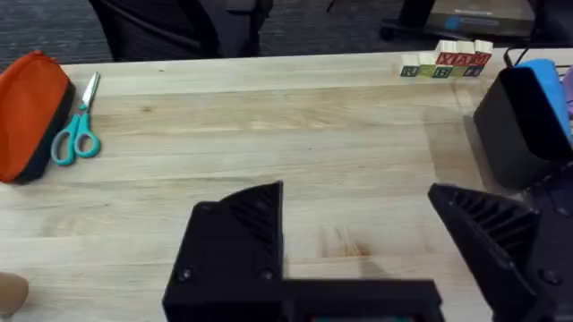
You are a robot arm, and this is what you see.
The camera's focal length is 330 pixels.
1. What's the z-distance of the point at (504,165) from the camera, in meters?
0.46 m from the camera.
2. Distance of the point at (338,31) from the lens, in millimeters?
1938 mm from the camera.
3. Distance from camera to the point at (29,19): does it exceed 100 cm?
yes
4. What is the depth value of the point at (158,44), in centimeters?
Roughly 112 cm from the viewpoint.
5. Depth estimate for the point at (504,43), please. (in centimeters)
It's 184 cm away.
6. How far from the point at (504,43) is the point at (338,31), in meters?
roughly 0.93 m
